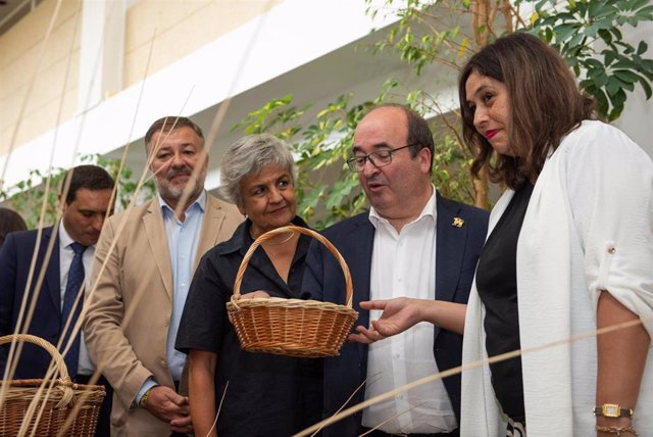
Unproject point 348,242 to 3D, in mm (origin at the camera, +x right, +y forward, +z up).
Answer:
(63, 2723, -69)

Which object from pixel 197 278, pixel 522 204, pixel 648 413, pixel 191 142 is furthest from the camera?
pixel 191 142

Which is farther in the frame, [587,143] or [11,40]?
[11,40]

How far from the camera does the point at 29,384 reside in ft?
8.21

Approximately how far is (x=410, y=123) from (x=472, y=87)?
0.72 meters

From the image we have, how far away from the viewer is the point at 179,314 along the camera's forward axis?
129 inches

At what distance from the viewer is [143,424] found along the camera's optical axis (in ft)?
10.4

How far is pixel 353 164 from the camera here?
2891mm

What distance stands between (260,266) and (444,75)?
2.63m

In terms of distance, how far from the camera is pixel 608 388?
170cm

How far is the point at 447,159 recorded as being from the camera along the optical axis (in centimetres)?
437

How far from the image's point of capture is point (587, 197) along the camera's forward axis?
1817 mm

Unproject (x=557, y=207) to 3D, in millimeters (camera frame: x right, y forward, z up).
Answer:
(446, 1838, 21)

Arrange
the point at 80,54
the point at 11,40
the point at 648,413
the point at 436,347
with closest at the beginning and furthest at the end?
1. the point at 648,413
2. the point at 436,347
3. the point at 80,54
4. the point at 11,40

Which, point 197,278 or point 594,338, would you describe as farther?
point 197,278

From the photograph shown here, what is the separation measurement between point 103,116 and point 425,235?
20.3ft

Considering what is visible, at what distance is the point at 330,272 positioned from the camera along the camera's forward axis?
8.82ft

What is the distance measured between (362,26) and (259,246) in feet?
8.64

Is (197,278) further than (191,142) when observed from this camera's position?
No

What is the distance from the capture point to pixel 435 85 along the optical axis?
17.2 ft

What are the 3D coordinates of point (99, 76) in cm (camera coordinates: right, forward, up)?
(-209, 875, 131)

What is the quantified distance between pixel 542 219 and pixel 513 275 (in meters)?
0.16

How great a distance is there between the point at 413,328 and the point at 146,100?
18.5ft
